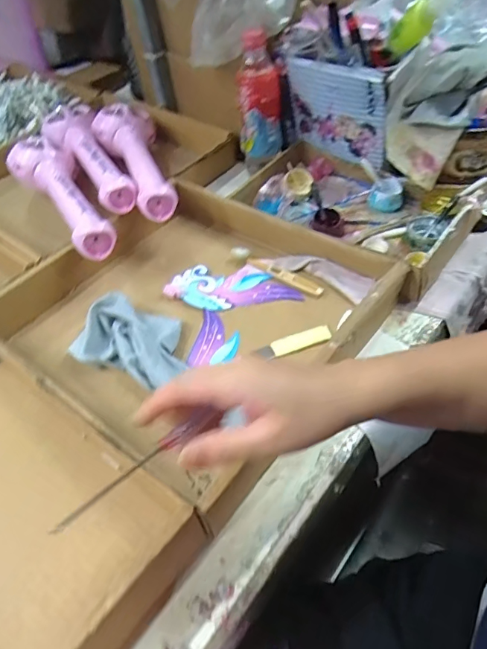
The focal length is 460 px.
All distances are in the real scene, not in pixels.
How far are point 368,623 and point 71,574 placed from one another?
26.5 centimetres

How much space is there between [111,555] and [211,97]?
70.9 centimetres

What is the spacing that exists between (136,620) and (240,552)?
3.61 inches

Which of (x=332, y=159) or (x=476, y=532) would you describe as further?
(x=476, y=532)

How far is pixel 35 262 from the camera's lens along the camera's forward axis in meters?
0.577

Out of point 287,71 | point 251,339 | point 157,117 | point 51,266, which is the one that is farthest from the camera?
point 157,117

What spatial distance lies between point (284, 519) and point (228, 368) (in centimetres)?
18.6

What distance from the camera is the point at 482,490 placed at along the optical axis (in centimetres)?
103.7

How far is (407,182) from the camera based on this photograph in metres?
0.642

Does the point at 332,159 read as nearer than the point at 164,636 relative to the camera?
No

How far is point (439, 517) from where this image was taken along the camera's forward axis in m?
1.048

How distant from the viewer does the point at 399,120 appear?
0.582 meters

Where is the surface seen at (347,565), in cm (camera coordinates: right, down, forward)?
(22.6, 52.4, 99.3)

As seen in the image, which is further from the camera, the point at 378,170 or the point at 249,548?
the point at 378,170

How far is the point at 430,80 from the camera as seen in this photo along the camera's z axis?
0.557m

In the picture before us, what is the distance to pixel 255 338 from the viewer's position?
0.525 meters

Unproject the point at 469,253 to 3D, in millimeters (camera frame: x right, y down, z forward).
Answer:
(288, -91, 581)

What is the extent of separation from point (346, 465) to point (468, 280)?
0.950ft

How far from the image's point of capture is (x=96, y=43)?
108.3cm

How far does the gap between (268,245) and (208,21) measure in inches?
12.18

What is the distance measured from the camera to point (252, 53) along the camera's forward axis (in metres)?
0.611

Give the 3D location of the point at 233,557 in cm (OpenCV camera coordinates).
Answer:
(-0.8, 19.2, 37.6)

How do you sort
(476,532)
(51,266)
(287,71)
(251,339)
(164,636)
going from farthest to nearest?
(476,532) → (287,71) → (51,266) → (251,339) → (164,636)
